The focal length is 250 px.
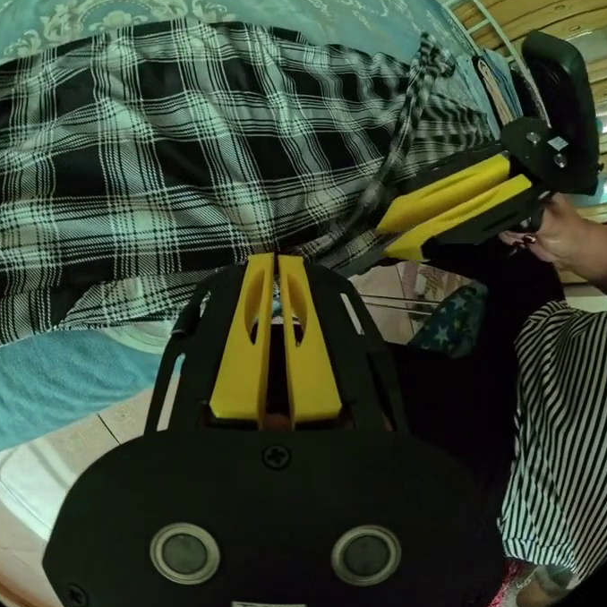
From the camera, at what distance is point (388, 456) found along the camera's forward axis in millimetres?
53

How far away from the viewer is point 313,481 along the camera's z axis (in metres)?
0.049

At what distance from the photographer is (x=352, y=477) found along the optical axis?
5.0cm

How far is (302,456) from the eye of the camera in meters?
0.053

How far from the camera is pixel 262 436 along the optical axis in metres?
0.055

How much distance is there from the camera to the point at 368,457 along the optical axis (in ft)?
0.174

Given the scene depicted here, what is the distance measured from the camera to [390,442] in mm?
55

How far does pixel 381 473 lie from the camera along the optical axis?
0.051 m

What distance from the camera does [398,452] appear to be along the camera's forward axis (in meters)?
0.054
